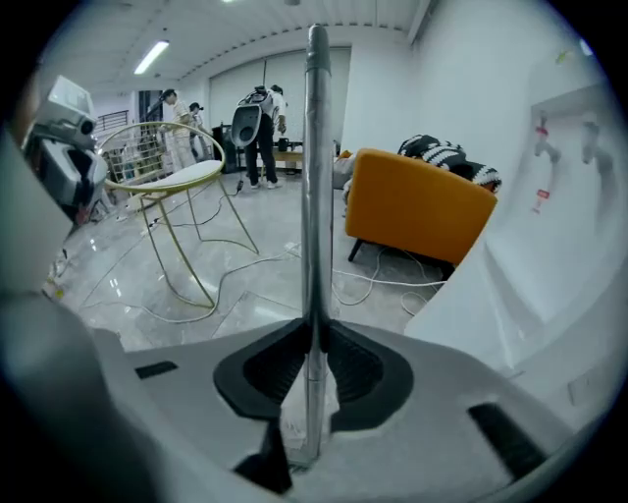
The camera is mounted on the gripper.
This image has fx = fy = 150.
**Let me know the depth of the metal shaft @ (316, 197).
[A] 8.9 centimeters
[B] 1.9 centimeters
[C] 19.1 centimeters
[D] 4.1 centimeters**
[A]

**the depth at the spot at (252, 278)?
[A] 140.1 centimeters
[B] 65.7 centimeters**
[B]

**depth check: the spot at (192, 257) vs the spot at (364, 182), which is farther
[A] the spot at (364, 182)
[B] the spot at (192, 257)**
[B]

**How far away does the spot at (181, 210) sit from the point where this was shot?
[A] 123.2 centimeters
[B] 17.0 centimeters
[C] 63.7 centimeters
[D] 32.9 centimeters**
[A]

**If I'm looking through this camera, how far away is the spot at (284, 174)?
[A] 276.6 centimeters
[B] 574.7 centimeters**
[A]

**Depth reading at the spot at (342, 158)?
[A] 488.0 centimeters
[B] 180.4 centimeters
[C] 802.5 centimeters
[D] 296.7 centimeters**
[B]

